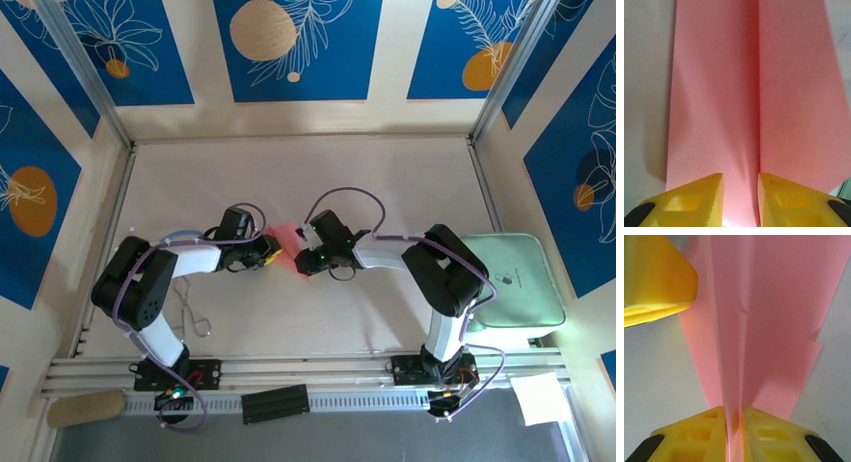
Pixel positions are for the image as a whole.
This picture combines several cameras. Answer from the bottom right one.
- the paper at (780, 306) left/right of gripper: Right
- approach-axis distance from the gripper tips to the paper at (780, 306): 2.3 cm
